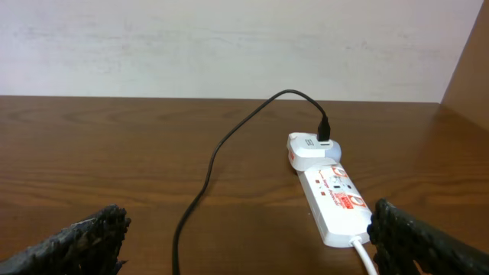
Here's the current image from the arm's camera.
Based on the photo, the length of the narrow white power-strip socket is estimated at 14.8 cm.
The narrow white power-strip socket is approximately 6.5 cm in width.
